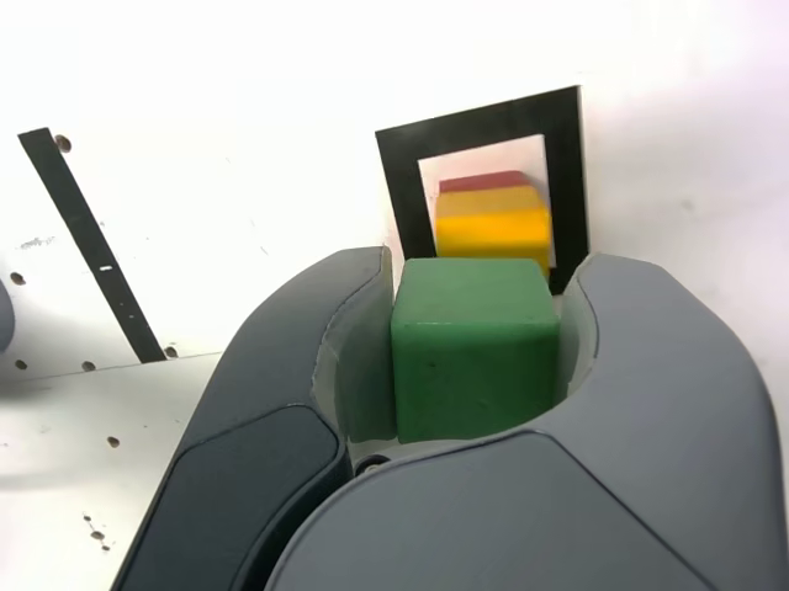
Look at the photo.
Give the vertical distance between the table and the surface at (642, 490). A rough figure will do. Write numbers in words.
Two hundred six millimetres
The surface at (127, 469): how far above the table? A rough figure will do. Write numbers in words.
Zero millimetres
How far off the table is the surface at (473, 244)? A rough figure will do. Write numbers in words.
Eighty-one millimetres
